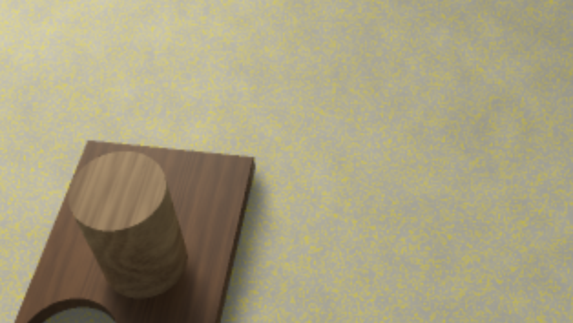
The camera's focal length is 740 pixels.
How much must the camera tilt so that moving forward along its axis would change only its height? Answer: approximately 37 deg
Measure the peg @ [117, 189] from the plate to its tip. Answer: approximately 6.1 cm
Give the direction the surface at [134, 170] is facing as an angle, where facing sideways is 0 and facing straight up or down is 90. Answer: approximately 90 deg
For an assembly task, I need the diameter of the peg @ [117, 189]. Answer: approximately 4.1 cm
